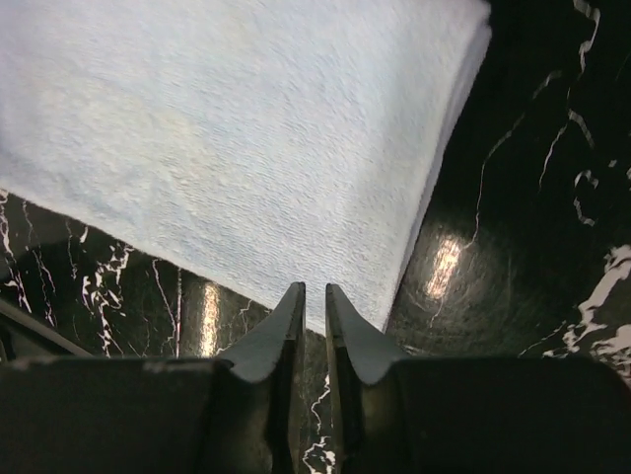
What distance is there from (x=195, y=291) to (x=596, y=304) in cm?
23.9

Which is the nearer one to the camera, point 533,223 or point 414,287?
point 533,223

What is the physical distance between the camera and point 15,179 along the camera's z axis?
0.288m

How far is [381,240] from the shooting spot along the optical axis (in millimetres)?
202

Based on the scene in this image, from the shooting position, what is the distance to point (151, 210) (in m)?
0.240

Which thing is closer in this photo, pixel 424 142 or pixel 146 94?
pixel 424 142

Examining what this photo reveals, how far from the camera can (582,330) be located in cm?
17.8

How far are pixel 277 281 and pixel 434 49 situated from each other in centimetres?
14.7

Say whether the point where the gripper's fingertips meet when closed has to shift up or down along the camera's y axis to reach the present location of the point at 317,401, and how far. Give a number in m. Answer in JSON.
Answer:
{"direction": "down", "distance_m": 0.091}

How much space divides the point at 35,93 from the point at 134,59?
9.1 cm

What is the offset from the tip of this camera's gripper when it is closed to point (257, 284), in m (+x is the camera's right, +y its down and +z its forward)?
(-0.036, 0.008, 0.090)

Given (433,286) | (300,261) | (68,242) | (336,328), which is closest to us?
(336,328)

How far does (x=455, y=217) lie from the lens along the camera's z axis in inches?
7.25

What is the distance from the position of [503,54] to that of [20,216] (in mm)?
391

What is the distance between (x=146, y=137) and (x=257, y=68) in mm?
82

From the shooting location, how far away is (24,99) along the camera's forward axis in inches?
10.08

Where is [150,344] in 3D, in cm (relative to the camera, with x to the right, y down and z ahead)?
(-14.3, 8.7, 32.4)

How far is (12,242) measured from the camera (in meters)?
0.361

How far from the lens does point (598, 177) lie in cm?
15.5

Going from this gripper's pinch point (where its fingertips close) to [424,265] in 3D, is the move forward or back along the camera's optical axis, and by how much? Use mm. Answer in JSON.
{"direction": "forward", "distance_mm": 50}

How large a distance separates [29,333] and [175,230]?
30.1 centimetres

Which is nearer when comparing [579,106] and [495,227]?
[579,106]

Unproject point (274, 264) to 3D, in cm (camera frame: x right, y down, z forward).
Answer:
(-2.7, 1.4, 22.9)

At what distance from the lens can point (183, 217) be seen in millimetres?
232

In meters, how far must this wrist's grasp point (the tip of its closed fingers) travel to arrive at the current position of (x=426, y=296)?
0.081

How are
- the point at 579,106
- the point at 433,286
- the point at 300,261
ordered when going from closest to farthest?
the point at 579,106, the point at 433,286, the point at 300,261

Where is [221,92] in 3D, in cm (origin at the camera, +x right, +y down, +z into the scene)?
(-5.2, -7.9, 20.4)
